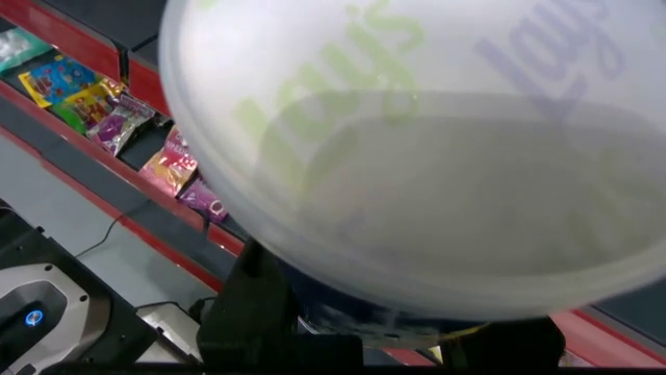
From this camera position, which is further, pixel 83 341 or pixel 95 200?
pixel 95 200

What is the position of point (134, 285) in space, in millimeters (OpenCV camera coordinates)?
(-633, 305, 1104)

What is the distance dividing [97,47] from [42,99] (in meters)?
0.62

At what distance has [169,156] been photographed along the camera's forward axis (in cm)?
76.6

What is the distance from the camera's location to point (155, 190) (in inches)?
29.85

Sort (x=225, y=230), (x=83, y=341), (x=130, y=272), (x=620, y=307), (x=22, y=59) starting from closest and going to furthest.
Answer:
1. (x=620, y=307)
2. (x=83, y=341)
3. (x=225, y=230)
4. (x=22, y=59)
5. (x=130, y=272)

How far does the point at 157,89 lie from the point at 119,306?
0.26 meters

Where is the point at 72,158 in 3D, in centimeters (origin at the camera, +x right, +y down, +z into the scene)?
(-90.6, -11.3, 119.5)

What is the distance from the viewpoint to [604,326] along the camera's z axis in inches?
10.60

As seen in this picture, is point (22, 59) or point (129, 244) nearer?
point (22, 59)

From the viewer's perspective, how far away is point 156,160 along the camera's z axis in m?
0.77

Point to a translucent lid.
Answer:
(417,156)

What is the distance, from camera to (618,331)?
0.27 meters

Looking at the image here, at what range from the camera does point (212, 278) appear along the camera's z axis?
41.62 inches

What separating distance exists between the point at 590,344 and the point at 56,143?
1541mm

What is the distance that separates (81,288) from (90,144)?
52.4 centimetres

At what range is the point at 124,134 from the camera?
78.3cm

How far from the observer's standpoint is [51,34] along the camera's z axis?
402mm
